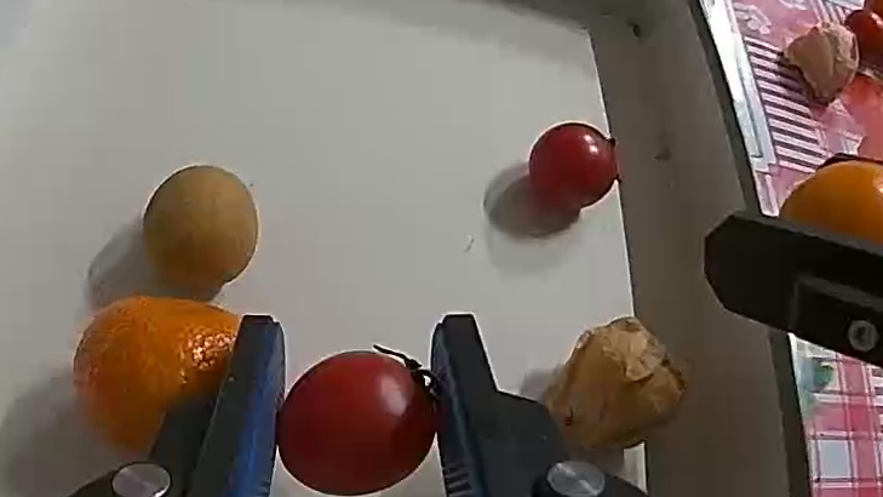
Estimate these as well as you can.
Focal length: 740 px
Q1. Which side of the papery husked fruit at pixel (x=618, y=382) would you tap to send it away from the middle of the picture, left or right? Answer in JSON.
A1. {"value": "left"}

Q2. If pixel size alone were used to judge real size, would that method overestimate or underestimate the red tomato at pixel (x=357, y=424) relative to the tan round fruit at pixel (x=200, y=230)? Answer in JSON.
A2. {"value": "overestimate"}

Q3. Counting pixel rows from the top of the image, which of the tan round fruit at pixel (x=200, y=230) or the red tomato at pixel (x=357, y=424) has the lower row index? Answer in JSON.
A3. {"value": "the tan round fruit"}

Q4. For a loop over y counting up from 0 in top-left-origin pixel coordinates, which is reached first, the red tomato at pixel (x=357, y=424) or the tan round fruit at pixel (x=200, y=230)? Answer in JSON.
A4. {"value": "the tan round fruit"}

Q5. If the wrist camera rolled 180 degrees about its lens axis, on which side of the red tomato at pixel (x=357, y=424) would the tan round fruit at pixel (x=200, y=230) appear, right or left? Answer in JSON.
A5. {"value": "right"}

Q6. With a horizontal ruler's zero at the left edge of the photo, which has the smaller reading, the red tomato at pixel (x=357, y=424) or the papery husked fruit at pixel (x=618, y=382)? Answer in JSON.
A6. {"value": "the red tomato"}

